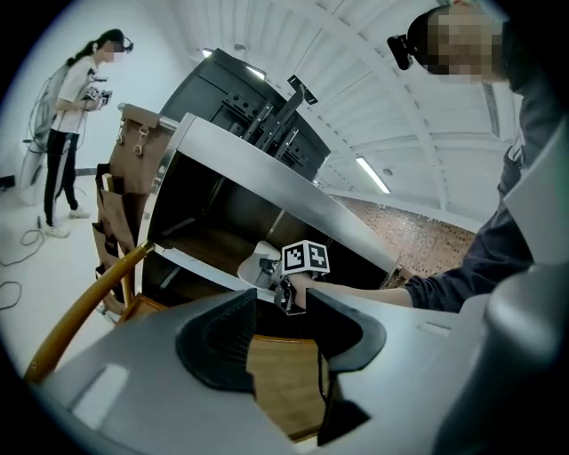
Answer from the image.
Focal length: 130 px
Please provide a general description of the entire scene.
The photograph shows a bright indoor room with white walls, a pale ceiling and ceiling lights, viewed through a wide-angle lens. A person on the right reaches towards an open-fronted piece of furniture with a device bearing a black-and-white marker cube, while another person stands on the left holding equipment. Black gripper jaws and part of a curved wooden frame are visible in the foreground.

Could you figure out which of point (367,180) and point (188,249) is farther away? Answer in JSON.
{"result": "point (367,180)"}

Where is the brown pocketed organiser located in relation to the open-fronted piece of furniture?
The brown pocketed organiser is hanging next to the furniture, at its left-hand end.

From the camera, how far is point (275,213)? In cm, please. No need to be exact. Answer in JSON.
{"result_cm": 71}

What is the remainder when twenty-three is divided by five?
The remainder is three.

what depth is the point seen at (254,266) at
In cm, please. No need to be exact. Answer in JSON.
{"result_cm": 43}

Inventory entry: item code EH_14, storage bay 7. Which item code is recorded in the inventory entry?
EH_14

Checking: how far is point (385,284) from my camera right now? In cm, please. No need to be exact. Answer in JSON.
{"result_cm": 44}

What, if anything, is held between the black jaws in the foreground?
The black jaws do not appear to be holding anything, as they are apart with a wooden surface visible between them.

